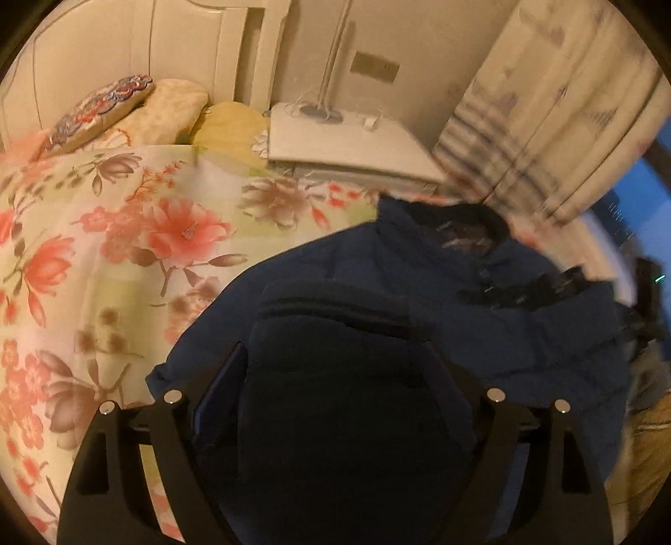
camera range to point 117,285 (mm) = 134
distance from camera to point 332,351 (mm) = 122
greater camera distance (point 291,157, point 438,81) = point 438,81
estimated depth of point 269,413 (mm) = 99
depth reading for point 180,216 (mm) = 195
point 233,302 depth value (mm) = 162
